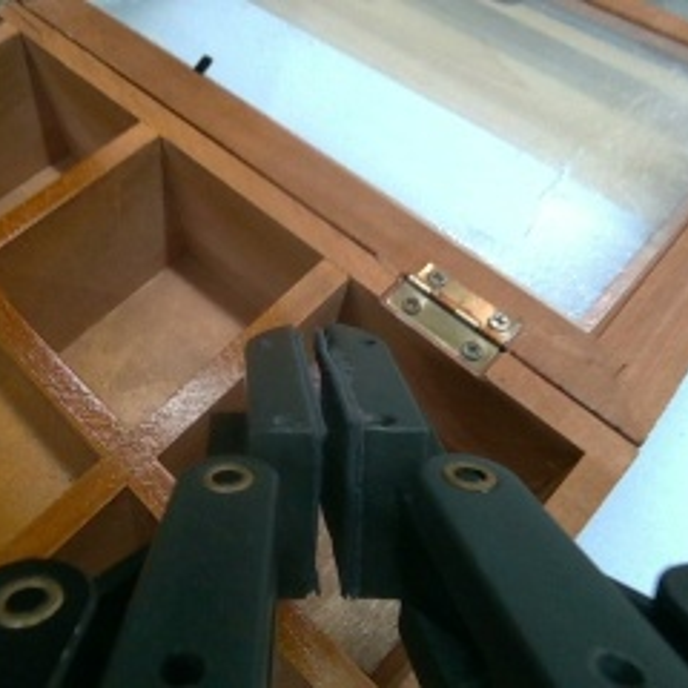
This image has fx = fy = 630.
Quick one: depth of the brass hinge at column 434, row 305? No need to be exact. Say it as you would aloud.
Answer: Thirteen centimetres.
